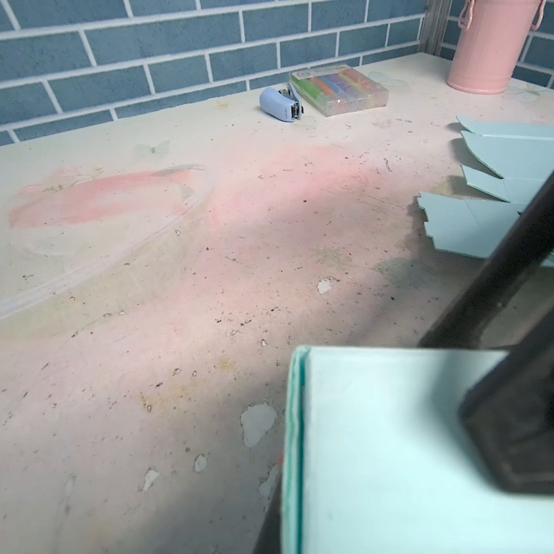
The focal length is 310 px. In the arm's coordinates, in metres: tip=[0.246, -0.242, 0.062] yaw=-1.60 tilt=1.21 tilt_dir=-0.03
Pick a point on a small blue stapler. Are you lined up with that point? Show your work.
Small blue stapler: at (279, 102)
Spot straight below the gripper: (298, 523)
Error right in the picture ~ -0.026 m
Error up in the picture ~ 0.431 m
Picture right, in the arm's axes = (cos(yaw), sin(yaw)) = (cos(-1.60), sin(-1.60)) = (-0.029, -1.000)
Picture up, in the arm's axes = (-sin(yaw), cos(yaw)) = (1.000, -0.029)
Move = error right * picture right + error up * picture up = -0.026 * (-0.029, -1.000) + 0.431 * (1.000, -0.029) = (0.432, 0.014) m
Goal = tip + move = (0.246, -0.242) + (0.432, 0.014) = (0.678, -0.228) m
Length of the move = sqrt(0.432**2 + 0.014**2) = 0.432 m
Lined up (within 0.02 m)? 0.432 >= 0.02, so no
